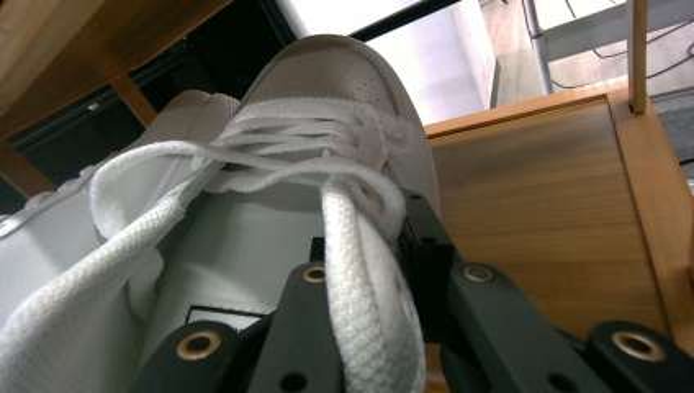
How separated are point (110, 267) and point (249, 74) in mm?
1619

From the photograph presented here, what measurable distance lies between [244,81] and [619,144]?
1.55 meters

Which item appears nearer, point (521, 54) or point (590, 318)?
point (590, 318)

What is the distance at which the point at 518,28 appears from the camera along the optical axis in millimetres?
2764

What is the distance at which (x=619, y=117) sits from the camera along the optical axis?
0.22m

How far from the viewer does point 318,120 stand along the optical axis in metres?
0.15

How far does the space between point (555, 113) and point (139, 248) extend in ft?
0.91

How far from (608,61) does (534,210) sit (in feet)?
6.95

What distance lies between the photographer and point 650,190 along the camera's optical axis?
17.3cm

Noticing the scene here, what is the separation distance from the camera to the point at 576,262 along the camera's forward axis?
16.3 centimetres

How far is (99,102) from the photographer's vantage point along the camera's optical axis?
43.66 inches

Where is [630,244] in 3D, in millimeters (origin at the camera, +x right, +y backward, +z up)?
(128, -158, -22)

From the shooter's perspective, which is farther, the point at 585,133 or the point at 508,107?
the point at 508,107

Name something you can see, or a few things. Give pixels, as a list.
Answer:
- sneaker (328, 74)

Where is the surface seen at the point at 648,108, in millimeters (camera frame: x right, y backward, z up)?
(184, -214, 53)

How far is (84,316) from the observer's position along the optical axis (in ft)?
0.27

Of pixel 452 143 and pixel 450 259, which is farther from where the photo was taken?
pixel 452 143

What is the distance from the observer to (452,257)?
0.08 m
